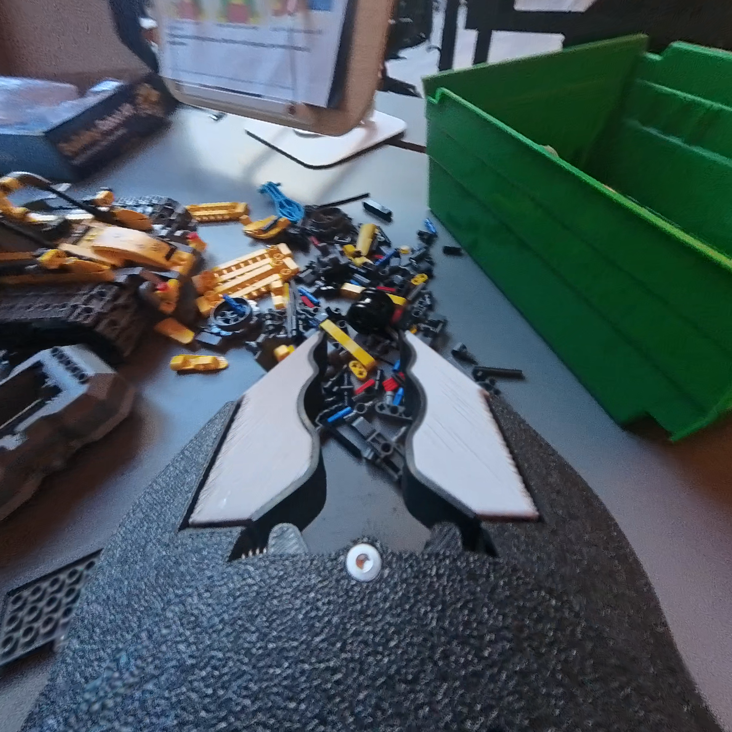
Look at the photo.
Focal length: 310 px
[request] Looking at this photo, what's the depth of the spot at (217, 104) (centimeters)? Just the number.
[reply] 37.2
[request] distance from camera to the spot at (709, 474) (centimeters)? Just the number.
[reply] 16.1
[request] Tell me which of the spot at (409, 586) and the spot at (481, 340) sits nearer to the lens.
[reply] spot at (409, 586)
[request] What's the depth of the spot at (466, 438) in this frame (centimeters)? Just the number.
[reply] 8.1
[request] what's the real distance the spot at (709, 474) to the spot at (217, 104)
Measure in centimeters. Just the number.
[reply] 56.1
